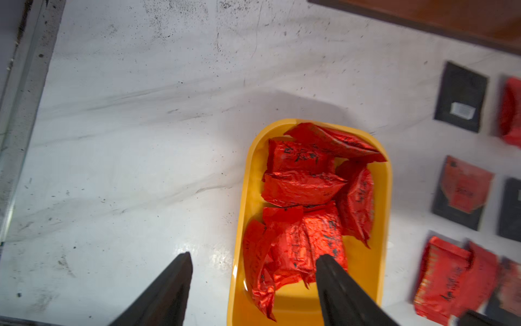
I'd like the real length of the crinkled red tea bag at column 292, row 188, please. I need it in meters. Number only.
0.090

